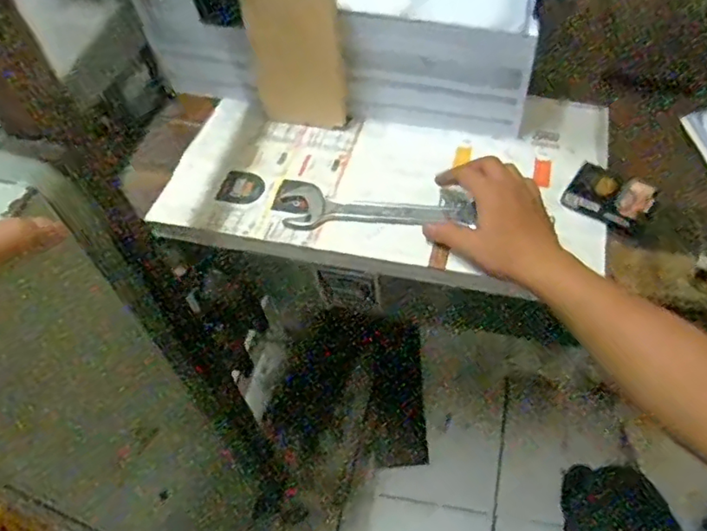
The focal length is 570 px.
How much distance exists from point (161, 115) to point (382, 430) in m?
0.749

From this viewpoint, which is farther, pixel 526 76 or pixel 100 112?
pixel 100 112

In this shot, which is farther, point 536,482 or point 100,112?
point 536,482

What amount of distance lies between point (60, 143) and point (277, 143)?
22.5 centimetres

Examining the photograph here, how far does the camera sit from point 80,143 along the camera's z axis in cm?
66.2

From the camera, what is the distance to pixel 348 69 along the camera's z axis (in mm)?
648

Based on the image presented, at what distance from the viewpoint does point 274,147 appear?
0.682m

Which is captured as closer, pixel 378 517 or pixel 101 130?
pixel 101 130

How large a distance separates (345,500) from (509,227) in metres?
0.789

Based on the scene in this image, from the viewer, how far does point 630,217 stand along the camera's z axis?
0.558m

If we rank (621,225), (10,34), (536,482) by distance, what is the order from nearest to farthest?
(621,225) < (10,34) < (536,482)

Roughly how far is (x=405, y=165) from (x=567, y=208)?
0.189 m

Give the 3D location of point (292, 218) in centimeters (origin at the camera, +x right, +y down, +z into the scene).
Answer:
(-6.2, -5.0, 61.4)

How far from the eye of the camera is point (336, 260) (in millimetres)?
613

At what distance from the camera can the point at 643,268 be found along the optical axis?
0.560 m

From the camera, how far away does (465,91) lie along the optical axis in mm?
637

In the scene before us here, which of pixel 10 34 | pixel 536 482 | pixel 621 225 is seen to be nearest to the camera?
pixel 621 225

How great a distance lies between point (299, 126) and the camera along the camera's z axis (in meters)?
0.695

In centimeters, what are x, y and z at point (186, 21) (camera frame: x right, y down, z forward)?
(-18.2, -27.3, 66.7)

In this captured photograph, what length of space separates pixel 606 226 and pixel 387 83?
294 millimetres

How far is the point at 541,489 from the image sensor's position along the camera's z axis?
1068 mm

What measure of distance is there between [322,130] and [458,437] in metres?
0.723

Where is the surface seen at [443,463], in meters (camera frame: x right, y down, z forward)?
(0.184, 0.401, 1.128)
